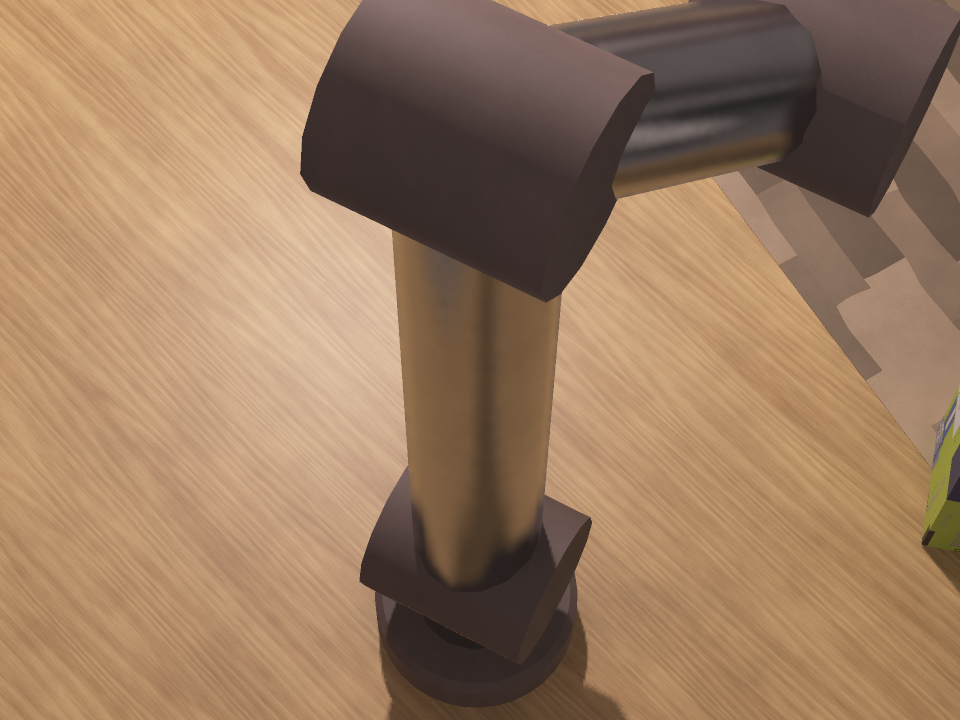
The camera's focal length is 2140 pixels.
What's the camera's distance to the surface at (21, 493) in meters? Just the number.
1.17
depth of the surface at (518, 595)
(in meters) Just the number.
1.01
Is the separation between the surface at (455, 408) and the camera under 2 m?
Yes
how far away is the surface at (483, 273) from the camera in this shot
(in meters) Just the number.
0.71
